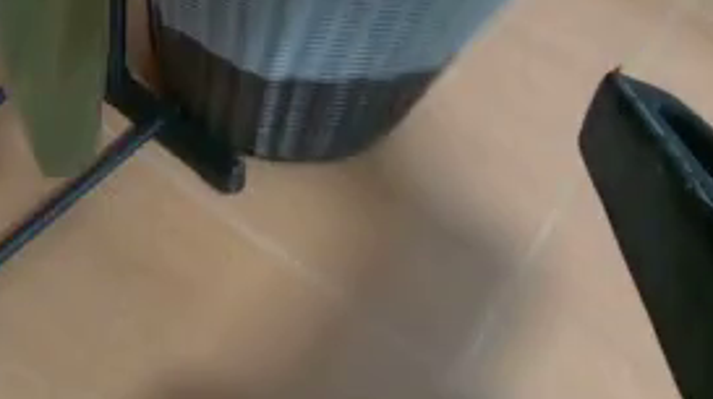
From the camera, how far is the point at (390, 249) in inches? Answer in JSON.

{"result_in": 37.6}

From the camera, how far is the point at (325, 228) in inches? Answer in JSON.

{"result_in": 37.2}

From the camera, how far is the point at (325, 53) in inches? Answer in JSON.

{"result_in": 31.4}

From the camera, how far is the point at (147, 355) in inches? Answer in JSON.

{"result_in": 32.1}

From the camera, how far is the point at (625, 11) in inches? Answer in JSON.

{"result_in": 50.0}

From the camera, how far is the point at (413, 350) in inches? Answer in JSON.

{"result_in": 35.5}

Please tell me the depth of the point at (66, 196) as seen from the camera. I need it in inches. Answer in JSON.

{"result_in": 34.0}

